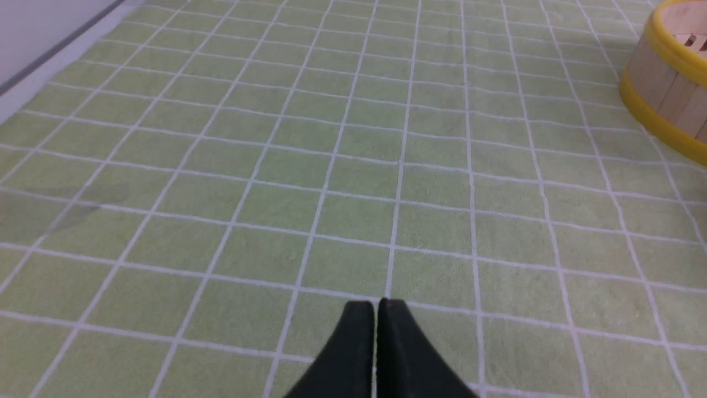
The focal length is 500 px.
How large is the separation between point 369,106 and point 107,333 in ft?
0.867

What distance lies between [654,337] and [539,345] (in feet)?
0.217

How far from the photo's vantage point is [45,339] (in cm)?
24.7

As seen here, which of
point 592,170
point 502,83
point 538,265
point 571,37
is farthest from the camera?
point 571,37

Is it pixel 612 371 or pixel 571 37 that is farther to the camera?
pixel 571 37

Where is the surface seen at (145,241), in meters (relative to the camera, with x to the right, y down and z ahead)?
(-0.126, 0.022, 0.299)

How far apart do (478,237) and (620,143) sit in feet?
0.578

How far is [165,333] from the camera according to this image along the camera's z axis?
255 millimetres

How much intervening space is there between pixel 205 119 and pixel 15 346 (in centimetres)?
21.1

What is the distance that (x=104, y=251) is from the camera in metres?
0.291

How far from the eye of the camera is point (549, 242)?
31.9 centimetres

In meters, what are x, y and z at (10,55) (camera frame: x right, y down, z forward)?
(-0.296, -0.128, 0.426)

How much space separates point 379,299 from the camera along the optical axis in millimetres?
279

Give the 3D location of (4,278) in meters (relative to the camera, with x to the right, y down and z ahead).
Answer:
(-0.192, 0.040, 0.273)

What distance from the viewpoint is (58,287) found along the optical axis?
0.271 metres

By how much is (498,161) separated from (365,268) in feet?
0.491

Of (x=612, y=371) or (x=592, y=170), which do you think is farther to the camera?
(x=592, y=170)

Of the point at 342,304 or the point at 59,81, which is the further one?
the point at 59,81

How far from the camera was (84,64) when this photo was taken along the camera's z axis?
447 mm

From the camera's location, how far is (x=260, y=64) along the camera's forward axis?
0.466 m

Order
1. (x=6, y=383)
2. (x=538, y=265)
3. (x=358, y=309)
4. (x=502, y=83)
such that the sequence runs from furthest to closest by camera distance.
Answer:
(x=502, y=83) → (x=538, y=265) → (x=6, y=383) → (x=358, y=309)

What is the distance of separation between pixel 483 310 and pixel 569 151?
0.596 ft

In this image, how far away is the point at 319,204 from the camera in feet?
1.092
